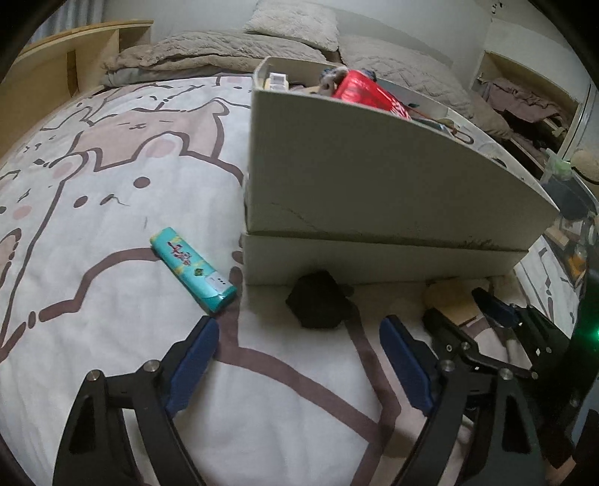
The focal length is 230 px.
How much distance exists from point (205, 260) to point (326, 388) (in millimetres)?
115

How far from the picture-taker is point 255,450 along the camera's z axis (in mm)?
82

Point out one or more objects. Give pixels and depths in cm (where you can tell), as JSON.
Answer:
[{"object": "cartoon-print cover", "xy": [93, 187]}, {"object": "red packet", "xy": [369, 91], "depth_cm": 10.8}, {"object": "teal pack", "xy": [192, 269], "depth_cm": 13.8}, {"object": "cluttered shelf", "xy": [523, 104]}, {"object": "white shoe box", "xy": [375, 180], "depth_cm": 9.3}]

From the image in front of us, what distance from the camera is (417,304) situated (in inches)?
6.14

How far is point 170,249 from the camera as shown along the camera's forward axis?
0.143m

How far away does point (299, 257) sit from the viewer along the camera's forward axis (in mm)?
130

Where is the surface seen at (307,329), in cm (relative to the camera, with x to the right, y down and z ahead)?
(0.6, 4.4, 13.3)

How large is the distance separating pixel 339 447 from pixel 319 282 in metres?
0.097

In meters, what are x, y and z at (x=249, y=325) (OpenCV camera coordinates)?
(-0.028, 0.041, 0.130)

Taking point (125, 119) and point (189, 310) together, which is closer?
point (189, 310)

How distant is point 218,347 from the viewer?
11.7 cm

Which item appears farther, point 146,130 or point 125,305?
point 146,130

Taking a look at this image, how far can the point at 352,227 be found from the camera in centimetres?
11.6

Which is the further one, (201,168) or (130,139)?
(130,139)

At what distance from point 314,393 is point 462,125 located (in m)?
0.404

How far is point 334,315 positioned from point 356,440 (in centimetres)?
7.5

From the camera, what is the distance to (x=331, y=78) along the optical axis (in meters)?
0.120

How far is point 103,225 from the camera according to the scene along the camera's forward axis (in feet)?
0.490
